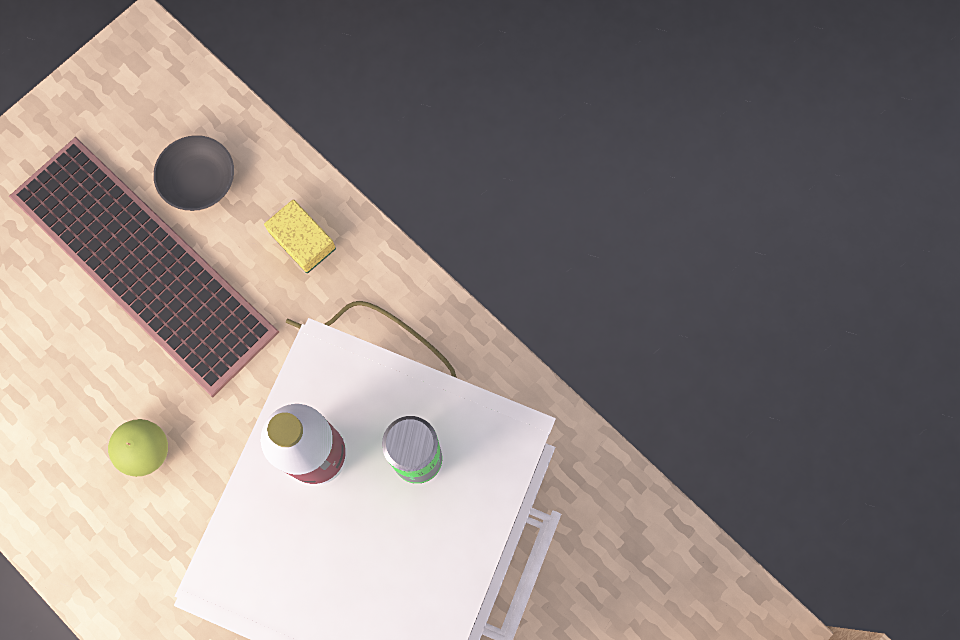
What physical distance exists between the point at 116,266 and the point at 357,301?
0.351 m

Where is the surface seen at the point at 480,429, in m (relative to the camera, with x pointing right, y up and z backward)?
(0.001, -0.118, -1.102)

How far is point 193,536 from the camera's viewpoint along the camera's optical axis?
138.8 cm

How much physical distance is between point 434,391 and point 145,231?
1.983 ft

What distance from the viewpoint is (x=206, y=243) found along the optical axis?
149.1cm

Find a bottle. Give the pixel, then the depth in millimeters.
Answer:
(303,444), 934 millimeters

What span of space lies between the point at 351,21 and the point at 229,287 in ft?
4.307

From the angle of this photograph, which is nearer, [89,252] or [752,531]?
[89,252]

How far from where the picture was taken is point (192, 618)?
53.61 inches

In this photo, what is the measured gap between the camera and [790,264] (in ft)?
7.915

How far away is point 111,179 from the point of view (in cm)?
150.1

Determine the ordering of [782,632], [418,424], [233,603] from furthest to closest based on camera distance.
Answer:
[782,632] → [233,603] → [418,424]

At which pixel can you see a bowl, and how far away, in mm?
(193, 173), 1514 mm

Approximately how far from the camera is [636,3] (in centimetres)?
258.2

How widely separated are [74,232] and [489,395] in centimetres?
73.1

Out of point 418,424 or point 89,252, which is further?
point 89,252

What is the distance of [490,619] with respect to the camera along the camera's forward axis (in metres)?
1.362

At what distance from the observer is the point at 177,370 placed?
4.740 feet

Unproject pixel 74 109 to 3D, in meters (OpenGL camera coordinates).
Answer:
(-0.613, 0.318, -1.543)
